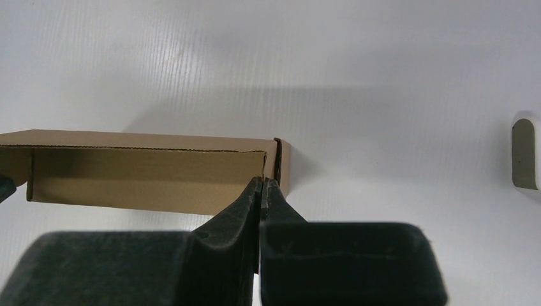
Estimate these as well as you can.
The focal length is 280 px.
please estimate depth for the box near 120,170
7.2 inches
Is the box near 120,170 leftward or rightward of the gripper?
Left
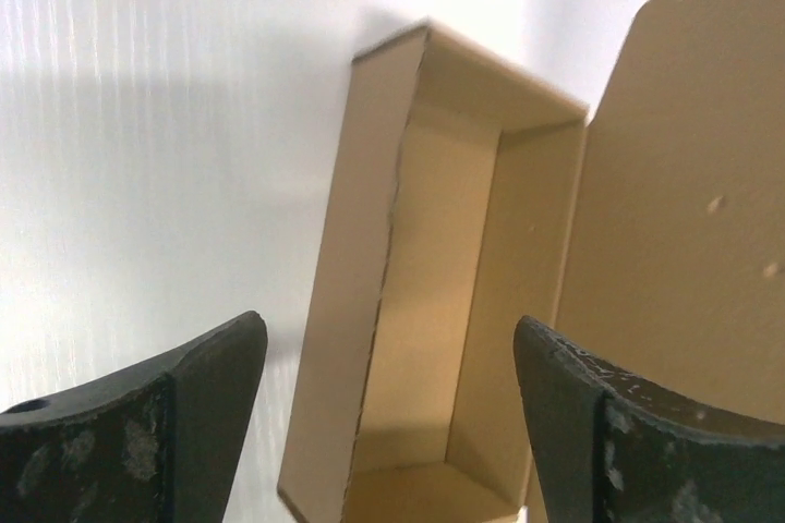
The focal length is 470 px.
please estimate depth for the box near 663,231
6.9 inches
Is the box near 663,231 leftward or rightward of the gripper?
Right
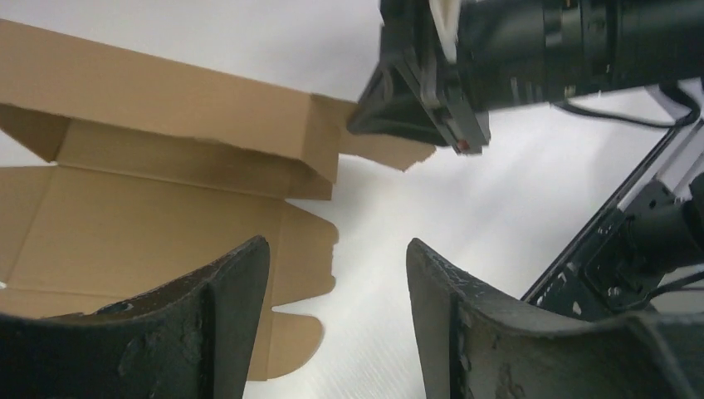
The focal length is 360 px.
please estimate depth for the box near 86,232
10.1 inches
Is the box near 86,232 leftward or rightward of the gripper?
Left
